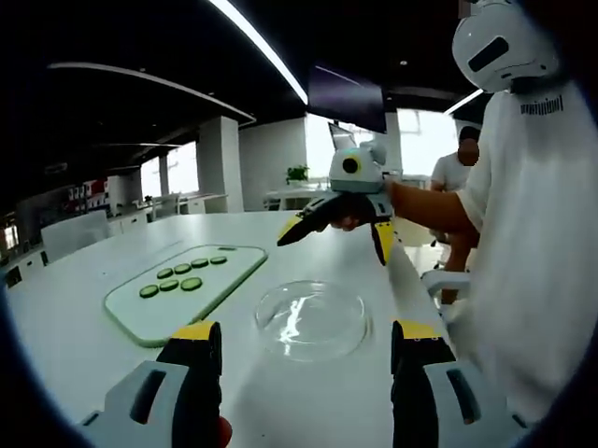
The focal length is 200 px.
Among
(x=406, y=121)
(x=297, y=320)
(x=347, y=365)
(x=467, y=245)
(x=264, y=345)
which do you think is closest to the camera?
(x=347, y=365)

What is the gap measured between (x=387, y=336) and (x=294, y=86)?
3.54 m

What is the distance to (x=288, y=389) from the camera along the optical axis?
10.3 centimetres

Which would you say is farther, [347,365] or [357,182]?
[357,182]

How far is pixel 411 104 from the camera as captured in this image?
354.3cm

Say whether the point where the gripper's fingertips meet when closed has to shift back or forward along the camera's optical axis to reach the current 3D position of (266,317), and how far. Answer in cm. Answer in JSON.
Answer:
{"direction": "forward", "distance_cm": 6.3}

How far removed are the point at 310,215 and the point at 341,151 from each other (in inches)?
4.09

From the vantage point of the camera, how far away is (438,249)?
2201mm

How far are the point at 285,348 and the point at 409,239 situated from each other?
307.8 cm

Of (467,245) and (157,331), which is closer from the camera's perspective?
(157,331)

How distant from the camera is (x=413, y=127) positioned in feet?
12.59

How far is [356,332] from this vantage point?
0.517 feet

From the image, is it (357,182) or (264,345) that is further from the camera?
(357,182)

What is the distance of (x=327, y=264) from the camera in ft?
1.01

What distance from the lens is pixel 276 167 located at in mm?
4931

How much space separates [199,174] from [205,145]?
714 millimetres

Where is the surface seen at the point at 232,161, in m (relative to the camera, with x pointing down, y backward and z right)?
(-1.556, -4.234, -1.712)

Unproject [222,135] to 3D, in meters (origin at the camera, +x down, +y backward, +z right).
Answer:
(-2.061, -3.834, -1.853)

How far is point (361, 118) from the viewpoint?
903 millimetres

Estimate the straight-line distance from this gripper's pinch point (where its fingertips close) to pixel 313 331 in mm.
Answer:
62

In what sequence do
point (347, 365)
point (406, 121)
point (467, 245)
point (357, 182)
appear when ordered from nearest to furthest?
point (347, 365) → point (357, 182) → point (467, 245) → point (406, 121)

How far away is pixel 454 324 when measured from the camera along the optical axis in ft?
0.61

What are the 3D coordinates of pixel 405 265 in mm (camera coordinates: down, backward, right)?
(59, -275, 155)

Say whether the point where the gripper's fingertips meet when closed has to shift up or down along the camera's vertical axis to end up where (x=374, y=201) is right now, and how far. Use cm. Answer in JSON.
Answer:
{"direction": "up", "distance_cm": 8.7}

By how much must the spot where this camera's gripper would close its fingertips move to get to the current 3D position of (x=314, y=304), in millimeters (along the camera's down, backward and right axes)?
(35, -82, 13)

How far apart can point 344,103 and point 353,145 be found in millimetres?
272

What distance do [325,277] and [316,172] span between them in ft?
15.39
